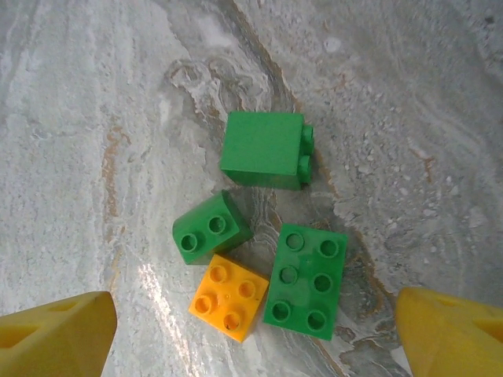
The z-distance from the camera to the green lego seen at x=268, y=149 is 148 mm.
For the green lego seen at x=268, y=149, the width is 48 mm.
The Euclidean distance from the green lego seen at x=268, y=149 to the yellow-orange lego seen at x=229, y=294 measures 73 mm.
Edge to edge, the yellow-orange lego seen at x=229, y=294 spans 31 mm.
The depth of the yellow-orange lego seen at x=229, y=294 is 149 mm.
